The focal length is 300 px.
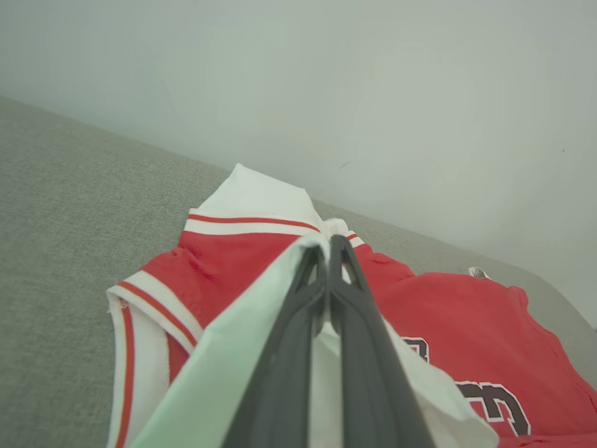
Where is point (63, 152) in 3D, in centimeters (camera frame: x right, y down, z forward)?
(-17.7, -5.4, 23.9)

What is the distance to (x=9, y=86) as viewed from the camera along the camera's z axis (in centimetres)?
39.8

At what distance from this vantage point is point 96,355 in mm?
140

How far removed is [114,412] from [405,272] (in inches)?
10.16

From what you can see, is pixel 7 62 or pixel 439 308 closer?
pixel 439 308

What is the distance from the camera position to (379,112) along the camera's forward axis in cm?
47.1

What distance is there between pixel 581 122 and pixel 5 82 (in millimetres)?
899

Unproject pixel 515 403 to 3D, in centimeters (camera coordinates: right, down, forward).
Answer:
(17.7, 14.7, 21.8)

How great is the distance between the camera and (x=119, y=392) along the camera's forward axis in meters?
0.132

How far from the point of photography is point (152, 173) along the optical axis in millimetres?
267

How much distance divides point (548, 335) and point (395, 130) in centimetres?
36.2

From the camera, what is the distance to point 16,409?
114mm

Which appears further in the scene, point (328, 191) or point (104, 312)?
point (328, 191)

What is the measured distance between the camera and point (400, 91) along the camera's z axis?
45.5 cm

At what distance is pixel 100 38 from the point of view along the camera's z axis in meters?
0.385

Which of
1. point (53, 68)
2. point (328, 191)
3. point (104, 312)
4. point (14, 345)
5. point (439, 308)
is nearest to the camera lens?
point (14, 345)

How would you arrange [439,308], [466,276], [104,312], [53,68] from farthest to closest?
1. [53,68]
2. [466,276]
3. [439,308]
4. [104,312]

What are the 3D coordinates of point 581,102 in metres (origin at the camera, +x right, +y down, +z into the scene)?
(0.499, -0.216, 0.479)

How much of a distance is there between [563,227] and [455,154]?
0.399 meters

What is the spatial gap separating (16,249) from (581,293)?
1.250 m

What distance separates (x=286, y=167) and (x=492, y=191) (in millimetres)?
417

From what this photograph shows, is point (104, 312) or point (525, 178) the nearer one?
point (104, 312)

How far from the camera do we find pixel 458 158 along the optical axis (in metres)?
0.527
